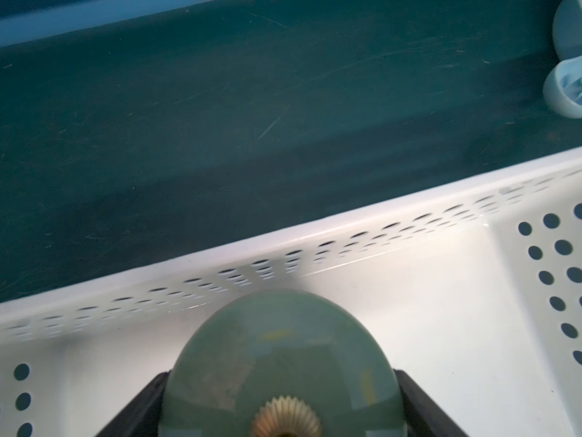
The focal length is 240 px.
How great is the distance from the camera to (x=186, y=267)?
9.2 cm

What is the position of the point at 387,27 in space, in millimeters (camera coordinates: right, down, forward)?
(83, -152, 223)

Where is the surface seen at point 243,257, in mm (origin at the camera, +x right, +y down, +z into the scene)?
(-19, 15, 95)

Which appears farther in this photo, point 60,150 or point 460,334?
point 60,150

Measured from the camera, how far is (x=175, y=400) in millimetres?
67

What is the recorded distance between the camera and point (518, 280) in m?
0.160

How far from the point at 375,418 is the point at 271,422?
0.029m

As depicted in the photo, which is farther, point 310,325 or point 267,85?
point 267,85

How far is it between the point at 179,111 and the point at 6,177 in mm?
138

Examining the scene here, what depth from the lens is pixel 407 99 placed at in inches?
7.91

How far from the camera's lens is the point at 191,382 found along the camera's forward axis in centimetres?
6.8

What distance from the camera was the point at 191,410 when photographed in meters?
0.065

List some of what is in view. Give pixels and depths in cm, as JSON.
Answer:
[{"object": "green lid", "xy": [282, 352], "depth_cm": 7.0}]

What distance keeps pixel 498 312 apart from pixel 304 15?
26.3 cm

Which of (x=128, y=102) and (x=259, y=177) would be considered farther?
(x=128, y=102)

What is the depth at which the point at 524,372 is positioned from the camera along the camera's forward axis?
151mm

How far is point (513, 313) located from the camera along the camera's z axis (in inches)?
6.27

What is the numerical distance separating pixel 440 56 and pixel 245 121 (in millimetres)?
168
